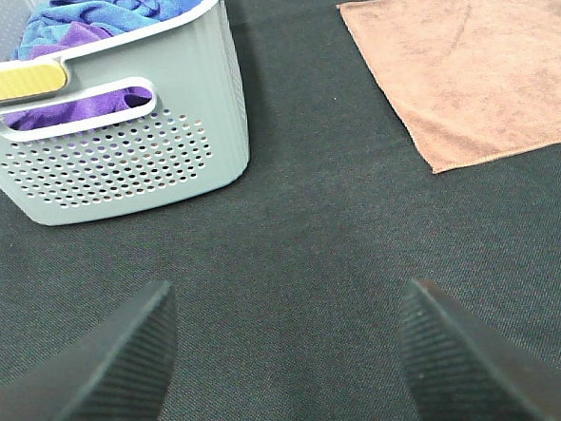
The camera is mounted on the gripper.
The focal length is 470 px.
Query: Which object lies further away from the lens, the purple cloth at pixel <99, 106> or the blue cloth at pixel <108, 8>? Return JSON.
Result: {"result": "blue cloth"}
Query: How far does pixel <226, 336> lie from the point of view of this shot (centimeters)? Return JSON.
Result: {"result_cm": 38.7}
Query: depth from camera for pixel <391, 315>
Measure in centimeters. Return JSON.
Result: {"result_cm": 37.9}
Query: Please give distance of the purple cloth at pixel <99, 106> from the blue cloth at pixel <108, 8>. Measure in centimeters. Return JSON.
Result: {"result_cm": 20.6}
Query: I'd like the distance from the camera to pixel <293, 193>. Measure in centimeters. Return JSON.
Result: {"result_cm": 46.8}
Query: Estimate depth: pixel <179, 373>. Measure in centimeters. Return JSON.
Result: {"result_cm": 37.4}
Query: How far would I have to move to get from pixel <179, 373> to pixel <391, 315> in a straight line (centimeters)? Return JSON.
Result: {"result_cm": 17.3}
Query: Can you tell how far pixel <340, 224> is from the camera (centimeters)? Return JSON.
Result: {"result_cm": 43.8}
